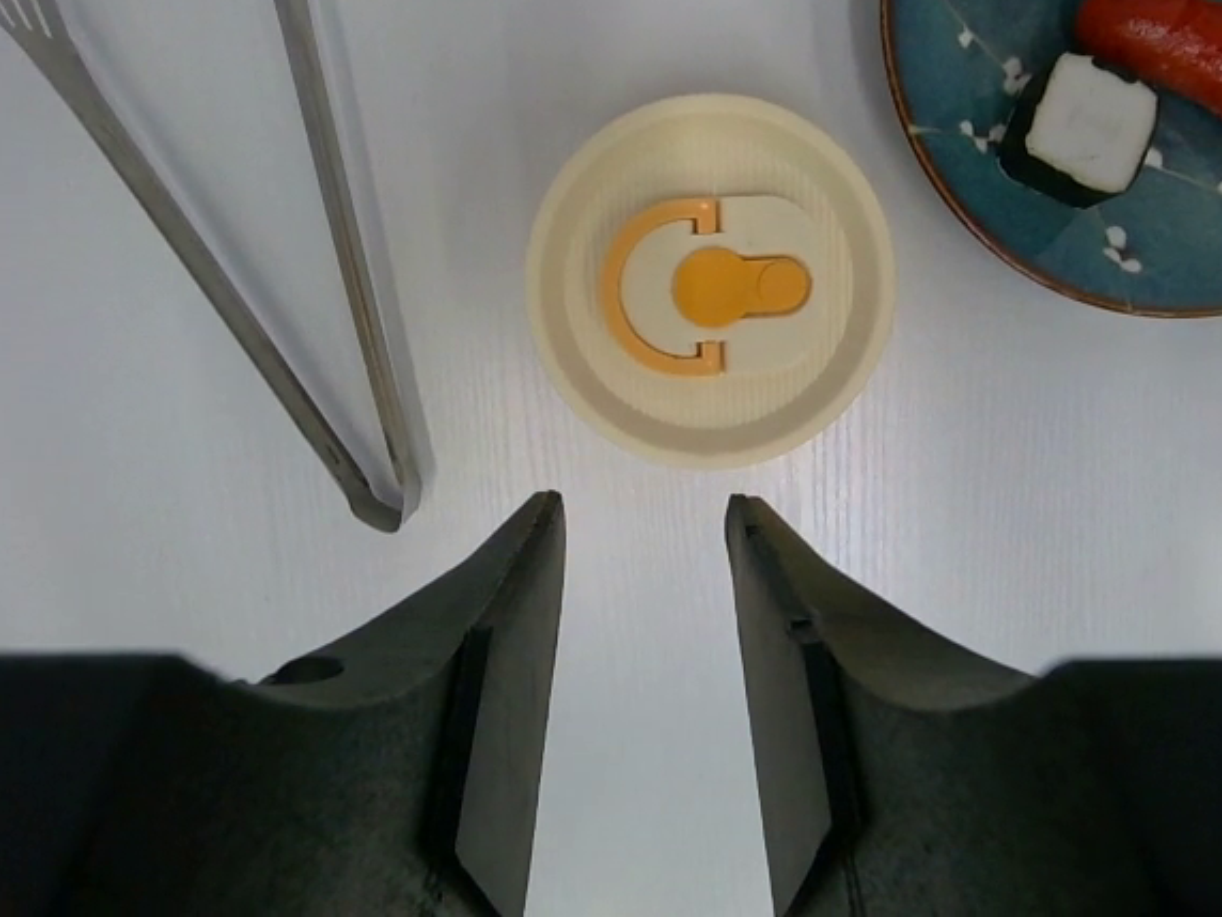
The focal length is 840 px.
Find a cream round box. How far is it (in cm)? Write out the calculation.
Location: (832, 212)
Edges: (709, 95), (709, 464)
Size in pixels = 464 - 95 = 369 px
Actual size ~ 11.4 cm
Distance from the camera = focal length * actual size / size in pixels = 840 * 11.4 / 369 = 26.0 cm
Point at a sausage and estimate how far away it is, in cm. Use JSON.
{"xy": [1212, 63], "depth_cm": 26.9}
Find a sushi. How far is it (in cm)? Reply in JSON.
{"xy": [1088, 122], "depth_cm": 27.2}
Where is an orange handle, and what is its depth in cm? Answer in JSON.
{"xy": [612, 272], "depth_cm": 25.8}
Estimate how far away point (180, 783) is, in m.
0.037
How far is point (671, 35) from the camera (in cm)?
30.5
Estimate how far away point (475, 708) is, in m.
0.078
